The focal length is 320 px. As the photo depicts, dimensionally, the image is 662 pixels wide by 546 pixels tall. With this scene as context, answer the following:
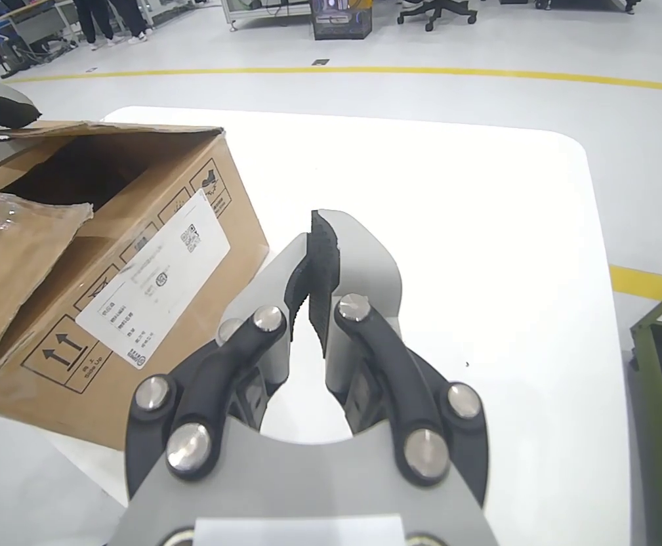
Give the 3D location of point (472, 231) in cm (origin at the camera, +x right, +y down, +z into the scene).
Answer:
(16.1, -4.7, 36.4)

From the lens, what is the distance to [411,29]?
238.4cm

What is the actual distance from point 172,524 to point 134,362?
208mm

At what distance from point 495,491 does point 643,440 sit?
81.1 cm

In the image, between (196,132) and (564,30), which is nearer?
(196,132)

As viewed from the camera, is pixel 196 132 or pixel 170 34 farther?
pixel 170 34

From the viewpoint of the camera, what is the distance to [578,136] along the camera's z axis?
4.524ft

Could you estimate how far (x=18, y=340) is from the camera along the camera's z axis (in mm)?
151

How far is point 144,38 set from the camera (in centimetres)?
339.6

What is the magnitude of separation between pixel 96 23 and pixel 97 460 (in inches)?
220.52

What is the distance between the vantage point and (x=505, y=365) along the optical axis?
277 millimetres

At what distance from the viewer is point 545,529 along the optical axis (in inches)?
8.40

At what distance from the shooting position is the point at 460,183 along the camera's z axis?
1.349 feet

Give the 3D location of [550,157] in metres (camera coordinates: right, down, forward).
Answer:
(0.300, -0.157, 0.417)

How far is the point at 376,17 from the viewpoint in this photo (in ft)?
8.72

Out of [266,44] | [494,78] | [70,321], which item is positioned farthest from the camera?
[266,44]

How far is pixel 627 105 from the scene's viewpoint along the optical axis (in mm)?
1477

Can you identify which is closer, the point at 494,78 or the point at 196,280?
the point at 196,280

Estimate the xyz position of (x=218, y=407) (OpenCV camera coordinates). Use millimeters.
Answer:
(-24, 28, 66)

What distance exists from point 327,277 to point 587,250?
13.80 inches

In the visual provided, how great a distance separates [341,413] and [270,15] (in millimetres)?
3755

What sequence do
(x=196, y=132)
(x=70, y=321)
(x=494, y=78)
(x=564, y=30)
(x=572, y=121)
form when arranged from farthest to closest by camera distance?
(x=564, y=30) > (x=494, y=78) > (x=572, y=121) > (x=196, y=132) > (x=70, y=321)

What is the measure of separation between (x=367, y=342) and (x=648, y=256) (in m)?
1.37
